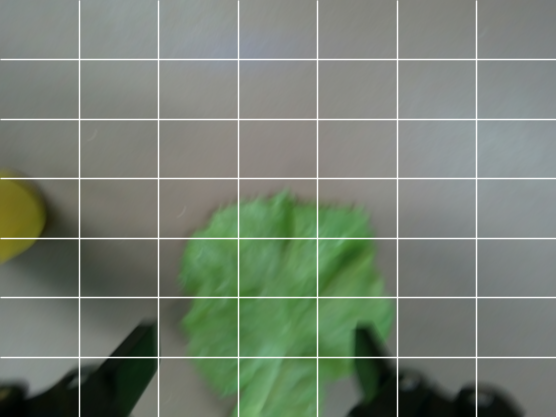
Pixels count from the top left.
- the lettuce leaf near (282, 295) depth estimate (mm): 188
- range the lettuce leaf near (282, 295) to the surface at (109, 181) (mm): 114
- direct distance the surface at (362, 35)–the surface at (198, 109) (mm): 90
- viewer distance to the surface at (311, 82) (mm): 170
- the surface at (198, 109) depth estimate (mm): 173
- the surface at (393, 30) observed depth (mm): 164
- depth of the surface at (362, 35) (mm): 165
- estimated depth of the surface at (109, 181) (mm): 182
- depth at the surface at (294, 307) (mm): 188
